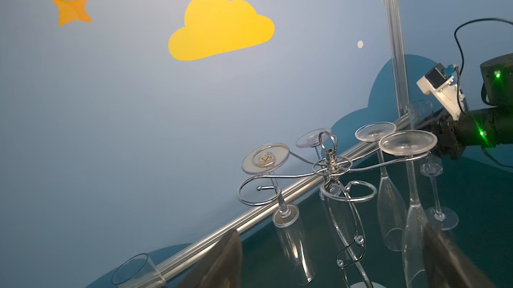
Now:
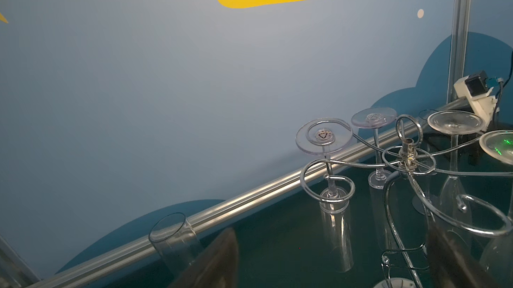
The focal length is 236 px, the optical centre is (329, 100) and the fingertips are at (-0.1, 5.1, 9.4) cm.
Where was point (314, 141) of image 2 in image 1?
[258, 164]
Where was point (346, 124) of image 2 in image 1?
[284, 146]
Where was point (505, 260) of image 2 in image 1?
[415, 235]
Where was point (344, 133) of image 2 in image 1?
[283, 153]
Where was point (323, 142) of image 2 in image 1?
[265, 163]
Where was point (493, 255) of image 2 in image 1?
[408, 233]
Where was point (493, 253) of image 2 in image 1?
[407, 232]
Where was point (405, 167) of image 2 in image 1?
[329, 172]
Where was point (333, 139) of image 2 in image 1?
[274, 159]
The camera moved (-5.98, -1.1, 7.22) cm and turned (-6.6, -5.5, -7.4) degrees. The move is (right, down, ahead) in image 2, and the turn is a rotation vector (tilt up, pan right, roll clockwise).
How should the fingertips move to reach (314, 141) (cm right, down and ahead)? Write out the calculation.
In image 1: (258, 164)
Lens distortion: small
Corrected for the turn = (258, 164) rotated by (6.6, 5.5, 7.4) degrees = (278, 127)
Parallax in x = 278 - 314 = -36 px
Pixels from centre = 278 - 329 = -51 px
Depth = (focal length × move right - pixels from centre × move ahead) / parallax = (236 × (-5.98) - (-51) × 7.22) / (-36) = (-1411.28 - (-368.22)) / (-36) = -1043.06 / (-36) = 29.0 cm
Right of the camera ≈ -1.8 cm
Down from the camera ≈ 4.7 cm
Offset = (right, down, depth) - fingertips = (-1.8, 4.7, 29.0) - (-0.1, 5.1, 9.4) = (-1.7, -0.4, 19.6) cm
Between the fingers? no
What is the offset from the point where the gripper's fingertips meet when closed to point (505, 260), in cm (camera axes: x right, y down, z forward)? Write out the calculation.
In image 1: (415, 235)
Lens distortion: small
Corrected for the turn = (415, 235) rotated by (6.6, 5.5, 7.4) degrees = (419, 216)
Parallax in x = 419 - 505 = -86 px
Pixels from centre = 419 - 329 = 90 px
Depth = (focal length × move right - pixels from centre × move ahead) / parallax = (236 × (-5.98) - 90 × 7.22) / (-86) = (-1411.28 - 649.8) / (-86) = -2061.08 / (-86) = 24.0 cm
Right of the camera ≈ 18.0 cm
Down from the camera ≈ 15.0 cm
Offset = (right, down, depth) - fingertips = (18.0, 15.0, 24.0) - (-0.1, 5.1, 9.4) = (18.1, 9.9, 14.6) cm
Between the fingers? no
